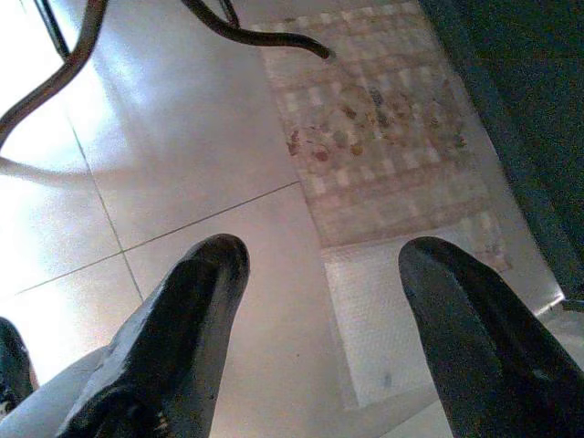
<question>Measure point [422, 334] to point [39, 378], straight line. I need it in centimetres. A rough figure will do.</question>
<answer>About 68 cm apart.</answer>
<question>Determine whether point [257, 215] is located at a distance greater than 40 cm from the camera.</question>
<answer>yes</answer>
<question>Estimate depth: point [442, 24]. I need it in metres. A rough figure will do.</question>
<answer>Close to 0.80 m.</answer>
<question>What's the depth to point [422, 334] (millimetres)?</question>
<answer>Approximately 93 mm.</answer>
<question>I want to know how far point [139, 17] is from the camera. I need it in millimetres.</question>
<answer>Approximately 680 mm.</answer>
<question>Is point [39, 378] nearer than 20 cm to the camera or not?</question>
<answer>no</answer>
